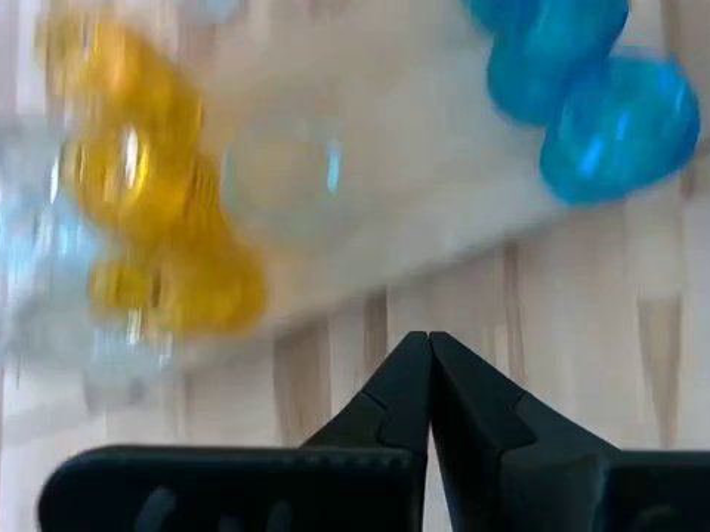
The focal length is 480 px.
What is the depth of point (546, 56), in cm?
24.7
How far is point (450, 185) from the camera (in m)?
0.32
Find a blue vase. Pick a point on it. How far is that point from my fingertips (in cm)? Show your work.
Where the fingertips would meet: pixel (433, 353), depth ≈ 11.0 cm
Blue vase: pixel (620, 141), depth ≈ 23.0 cm
Forward = object depth − fingertip depth = 23.0 − 11.0 = 12.0 cm
Right of the fingertips ≈ 10.2 cm
Down from the fingertips ≈ -8.1 cm
Distance = √(forward² + right² + down²) = √(12.0² + 10.2² + (-8.1)²) = 17.7 cm
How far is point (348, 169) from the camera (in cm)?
32.9
